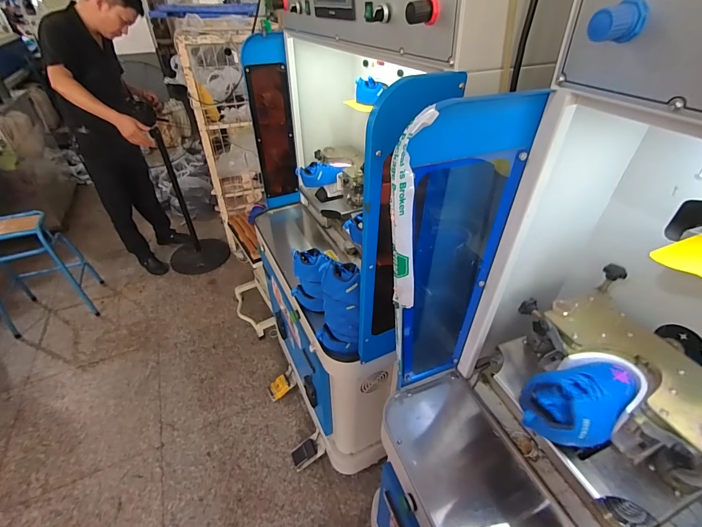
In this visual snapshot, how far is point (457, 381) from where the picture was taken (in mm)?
810

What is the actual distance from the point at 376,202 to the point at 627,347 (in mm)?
493

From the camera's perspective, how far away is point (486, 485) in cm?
73.8

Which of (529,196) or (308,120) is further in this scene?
(308,120)

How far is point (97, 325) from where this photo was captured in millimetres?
1923

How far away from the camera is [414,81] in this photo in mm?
482

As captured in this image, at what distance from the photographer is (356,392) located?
95.9 centimetres

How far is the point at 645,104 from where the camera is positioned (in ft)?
1.115

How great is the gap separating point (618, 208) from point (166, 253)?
2560mm

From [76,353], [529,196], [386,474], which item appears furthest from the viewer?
[76,353]

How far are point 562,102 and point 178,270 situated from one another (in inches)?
96.08

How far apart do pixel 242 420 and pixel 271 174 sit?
132.2 centimetres

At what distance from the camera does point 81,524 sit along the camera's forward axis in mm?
1243

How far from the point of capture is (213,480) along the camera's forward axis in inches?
53.13

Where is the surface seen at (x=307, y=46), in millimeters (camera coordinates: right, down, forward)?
(-143, -719, 1103)

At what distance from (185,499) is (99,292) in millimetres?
1447

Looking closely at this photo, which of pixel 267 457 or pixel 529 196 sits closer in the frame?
pixel 529 196

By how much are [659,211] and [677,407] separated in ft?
1.031

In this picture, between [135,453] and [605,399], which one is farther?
[135,453]

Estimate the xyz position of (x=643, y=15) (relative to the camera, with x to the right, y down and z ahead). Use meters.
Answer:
(0.274, -0.232, 0.312)

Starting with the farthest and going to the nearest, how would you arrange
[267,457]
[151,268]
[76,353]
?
[151,268] > [76,353] > [267,457]

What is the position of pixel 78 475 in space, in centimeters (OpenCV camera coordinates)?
(-112.0, 87.3, 137.0)

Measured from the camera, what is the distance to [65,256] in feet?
6.378
